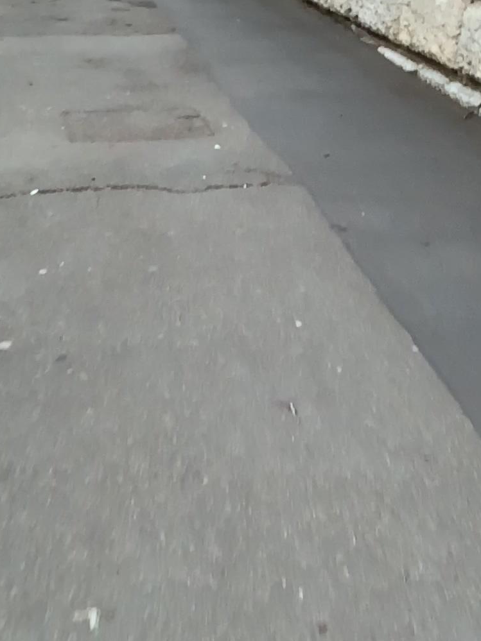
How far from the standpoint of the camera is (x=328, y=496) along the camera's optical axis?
2422mm

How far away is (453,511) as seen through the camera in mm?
2374

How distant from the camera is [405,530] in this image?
2315 mm

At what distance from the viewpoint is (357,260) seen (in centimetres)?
365

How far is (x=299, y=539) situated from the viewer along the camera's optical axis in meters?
2.29

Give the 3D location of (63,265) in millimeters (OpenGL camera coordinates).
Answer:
(-609, 190, -3551)

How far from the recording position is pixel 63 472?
250 centimetres

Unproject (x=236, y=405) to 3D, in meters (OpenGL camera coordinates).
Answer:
(-0.01, -0.22, -2.79)

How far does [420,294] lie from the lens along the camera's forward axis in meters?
3.41

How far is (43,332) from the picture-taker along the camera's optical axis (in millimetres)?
3132

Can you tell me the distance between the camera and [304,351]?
3.06m

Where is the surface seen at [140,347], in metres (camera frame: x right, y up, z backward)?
(-0.29, -0.08, -3.07)
